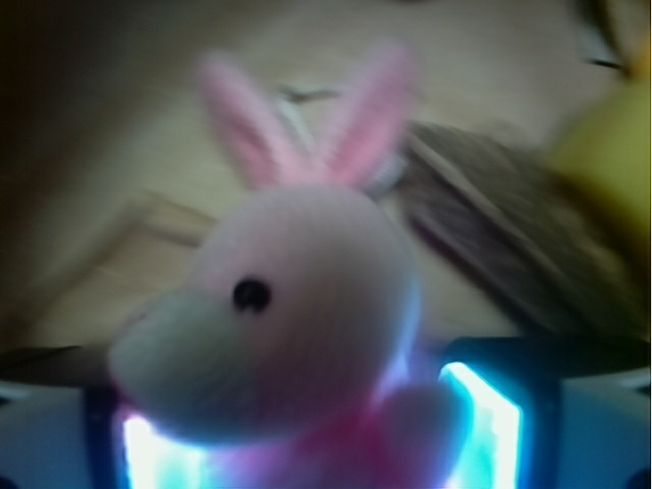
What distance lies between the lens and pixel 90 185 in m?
0.069

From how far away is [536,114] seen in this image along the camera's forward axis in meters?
0.071

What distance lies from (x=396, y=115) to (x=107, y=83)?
0.208 ft

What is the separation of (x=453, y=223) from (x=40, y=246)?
87 millimetres

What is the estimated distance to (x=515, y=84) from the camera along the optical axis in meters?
0.072

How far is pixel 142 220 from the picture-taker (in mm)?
69

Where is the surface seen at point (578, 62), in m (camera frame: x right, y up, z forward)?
(0.064, 0.045, 0.072)

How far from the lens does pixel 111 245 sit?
0.224 ft

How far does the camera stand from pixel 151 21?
0.072 meters

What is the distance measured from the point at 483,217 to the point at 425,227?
13 mm

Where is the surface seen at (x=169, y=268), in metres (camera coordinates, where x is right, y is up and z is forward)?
(-0.028, -0.004, 0.068)

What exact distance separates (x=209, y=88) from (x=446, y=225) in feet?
0.190

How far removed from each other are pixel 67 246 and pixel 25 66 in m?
0.045

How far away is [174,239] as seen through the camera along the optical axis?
6.8 centimetres

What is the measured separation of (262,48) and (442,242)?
57 mm

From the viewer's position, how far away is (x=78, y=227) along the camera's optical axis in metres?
0.068

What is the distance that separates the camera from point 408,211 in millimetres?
66

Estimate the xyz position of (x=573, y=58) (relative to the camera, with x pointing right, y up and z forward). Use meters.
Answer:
(0.063, 0.045, 0.073)
